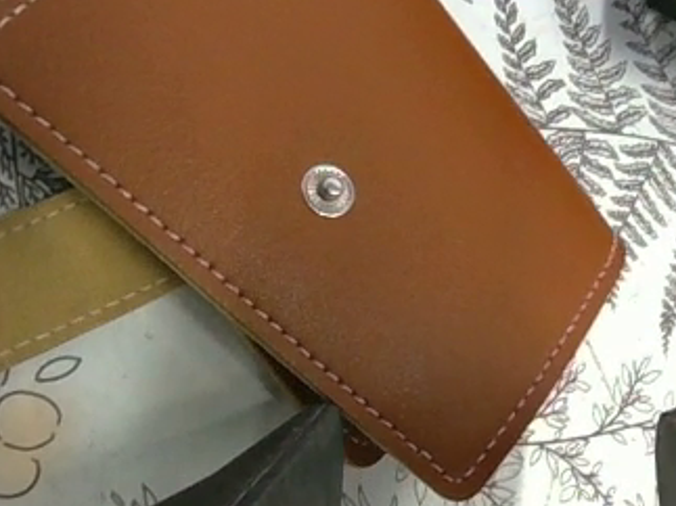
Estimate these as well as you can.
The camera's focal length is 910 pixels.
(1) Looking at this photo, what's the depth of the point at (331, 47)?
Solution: Looks like 157mm.
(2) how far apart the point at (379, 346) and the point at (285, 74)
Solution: The distance is about 47mm.
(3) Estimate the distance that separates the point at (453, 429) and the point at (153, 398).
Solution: Just about 49mm.
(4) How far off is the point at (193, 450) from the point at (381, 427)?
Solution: Around 32mm.
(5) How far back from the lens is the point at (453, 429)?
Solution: The point at (453, 429) sits about 152mm away.
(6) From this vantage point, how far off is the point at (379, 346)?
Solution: I'd estimate 151mm.
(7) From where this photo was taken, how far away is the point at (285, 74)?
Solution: 153mm, roughly.
